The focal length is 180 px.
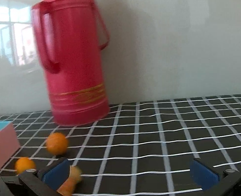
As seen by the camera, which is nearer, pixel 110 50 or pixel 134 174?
pixel 134 174

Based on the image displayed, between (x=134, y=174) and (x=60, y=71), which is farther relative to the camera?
(x=60, y=71)

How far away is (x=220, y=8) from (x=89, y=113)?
1.543ft

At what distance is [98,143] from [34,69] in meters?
0.366

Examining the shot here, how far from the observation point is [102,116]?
434mm

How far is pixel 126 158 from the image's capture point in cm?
26.7

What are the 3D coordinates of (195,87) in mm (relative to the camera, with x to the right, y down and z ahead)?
(218, -34, 502)

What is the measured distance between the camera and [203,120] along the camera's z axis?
1.156 feet

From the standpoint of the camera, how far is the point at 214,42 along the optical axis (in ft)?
1.520

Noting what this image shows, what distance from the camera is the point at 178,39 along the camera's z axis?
474 millimetres

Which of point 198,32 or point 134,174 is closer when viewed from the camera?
point 134,174

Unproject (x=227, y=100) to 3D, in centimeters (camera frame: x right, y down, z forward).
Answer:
(29.5, 0.1, 44.6)

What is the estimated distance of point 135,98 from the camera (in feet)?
1.728

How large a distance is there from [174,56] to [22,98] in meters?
0.503

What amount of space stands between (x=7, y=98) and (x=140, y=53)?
0.481 meters

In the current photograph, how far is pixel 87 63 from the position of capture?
392mm

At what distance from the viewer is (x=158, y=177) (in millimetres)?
216
